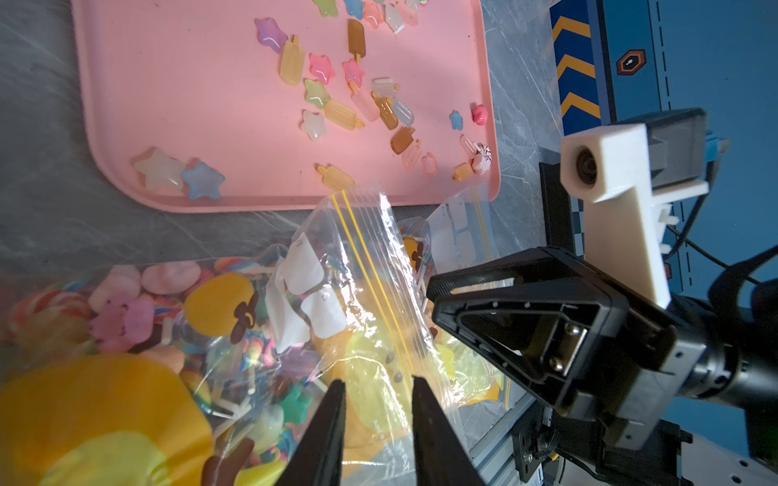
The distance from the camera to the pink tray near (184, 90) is 15.8 centimetres.
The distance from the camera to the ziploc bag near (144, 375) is 10.4 centimetres.
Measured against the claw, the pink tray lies left.
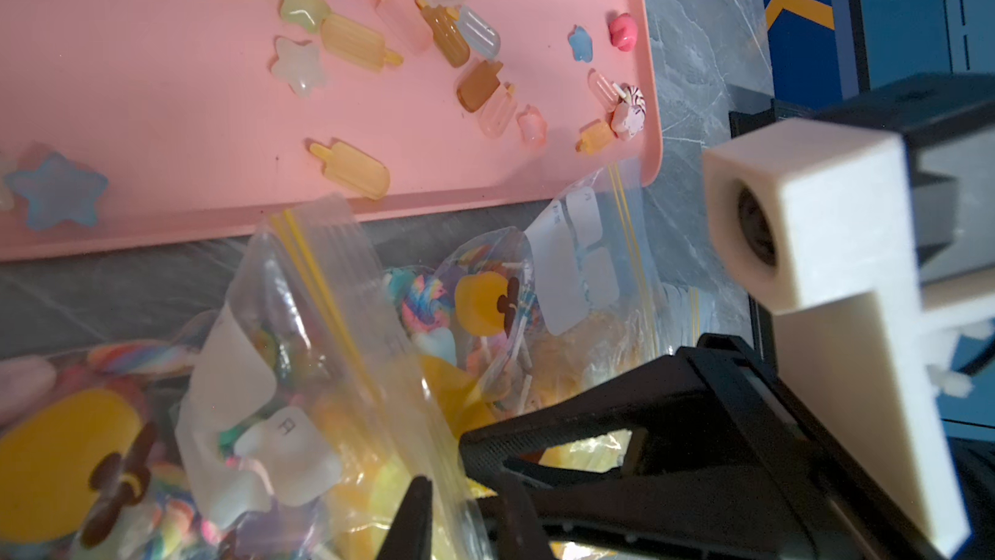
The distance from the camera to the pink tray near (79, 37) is 12.6 centimetres.
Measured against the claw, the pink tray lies left.
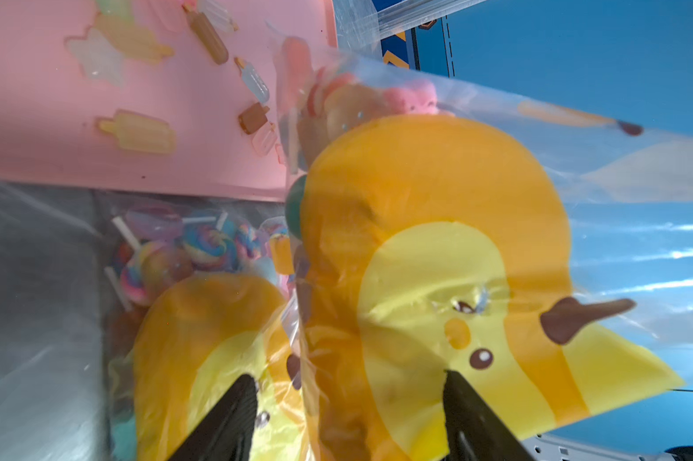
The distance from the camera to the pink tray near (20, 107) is 10.6 centimetres.
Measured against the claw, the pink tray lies left.
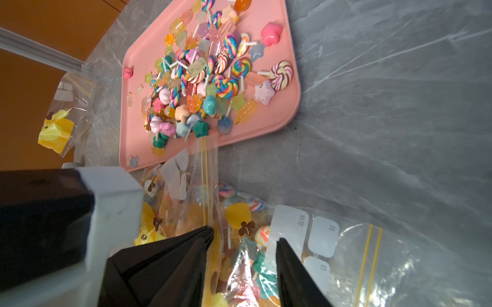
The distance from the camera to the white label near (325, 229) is 14.1 centimetres.
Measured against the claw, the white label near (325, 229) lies right.
